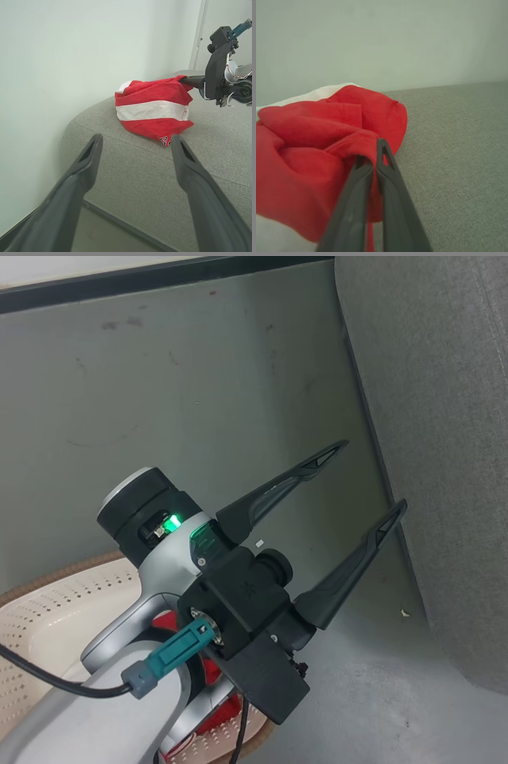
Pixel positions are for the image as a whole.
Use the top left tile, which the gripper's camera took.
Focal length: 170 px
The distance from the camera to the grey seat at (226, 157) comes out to 331mm.
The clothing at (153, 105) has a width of 162mm.
